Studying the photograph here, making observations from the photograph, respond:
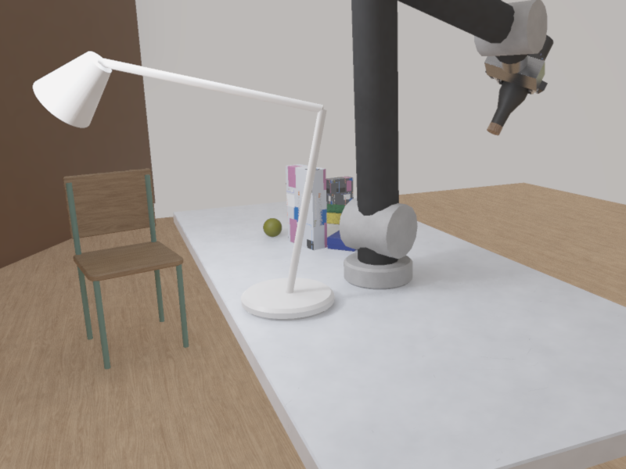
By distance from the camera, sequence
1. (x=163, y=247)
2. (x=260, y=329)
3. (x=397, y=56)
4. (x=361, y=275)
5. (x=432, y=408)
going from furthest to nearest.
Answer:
(x=163, y=247) → (x=361, y=275) → (x=397, y=56) → (x=260, y=329) → (x=432, y=408)

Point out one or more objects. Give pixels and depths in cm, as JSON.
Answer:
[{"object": "ball", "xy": [272, 227], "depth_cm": 121.6}, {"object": "box", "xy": [316, 206], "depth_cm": 111.3}]

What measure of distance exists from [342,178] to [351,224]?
563 millimetres

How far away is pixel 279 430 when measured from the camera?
6.800 feet

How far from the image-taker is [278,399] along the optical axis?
1.976ft

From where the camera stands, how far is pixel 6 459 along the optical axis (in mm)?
1946

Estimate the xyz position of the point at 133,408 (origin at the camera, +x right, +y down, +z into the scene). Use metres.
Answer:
(-0.726, 0.704, 2.239)

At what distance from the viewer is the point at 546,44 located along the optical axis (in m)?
1.20

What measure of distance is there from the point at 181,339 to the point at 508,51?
2.29m

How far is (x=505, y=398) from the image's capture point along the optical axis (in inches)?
23.07

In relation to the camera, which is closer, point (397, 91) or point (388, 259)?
point (397, 91)

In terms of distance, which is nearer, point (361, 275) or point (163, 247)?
point (361, 275)

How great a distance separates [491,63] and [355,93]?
1.411 ft

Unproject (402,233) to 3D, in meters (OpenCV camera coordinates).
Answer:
(0.146, -0.002, 0.904)

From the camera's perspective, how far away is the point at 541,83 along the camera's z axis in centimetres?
116.6

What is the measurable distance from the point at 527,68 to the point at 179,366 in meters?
2.03

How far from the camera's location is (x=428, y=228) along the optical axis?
1.28 m

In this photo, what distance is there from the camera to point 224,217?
56.65 inches
